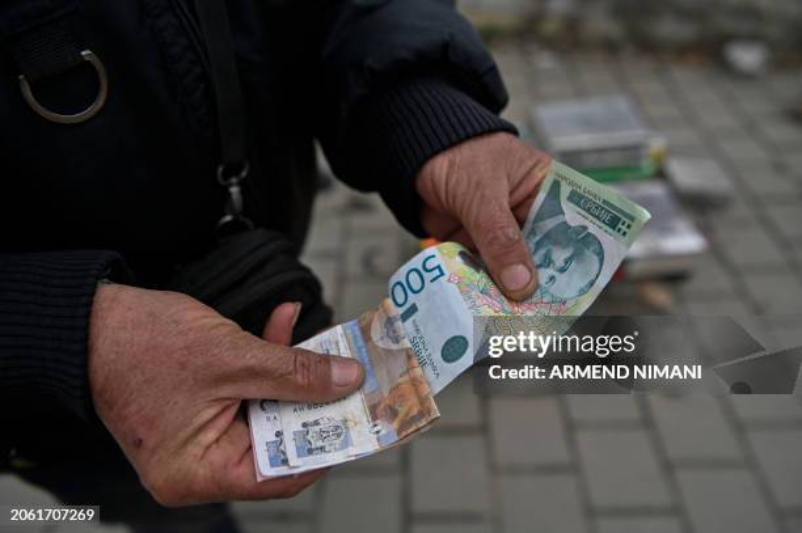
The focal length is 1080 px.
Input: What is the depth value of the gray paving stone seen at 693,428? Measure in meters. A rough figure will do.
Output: It's about 1.91 m away.
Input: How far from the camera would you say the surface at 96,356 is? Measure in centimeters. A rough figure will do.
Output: Its depth is about 103 cm.
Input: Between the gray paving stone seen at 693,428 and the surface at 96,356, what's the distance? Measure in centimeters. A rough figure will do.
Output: Best guess: 121 cm.
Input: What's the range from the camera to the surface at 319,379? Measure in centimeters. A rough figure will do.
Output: About 109 cm.
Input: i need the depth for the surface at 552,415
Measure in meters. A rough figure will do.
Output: Estimated at 1.95 m.
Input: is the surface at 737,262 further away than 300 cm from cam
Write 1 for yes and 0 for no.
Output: 0
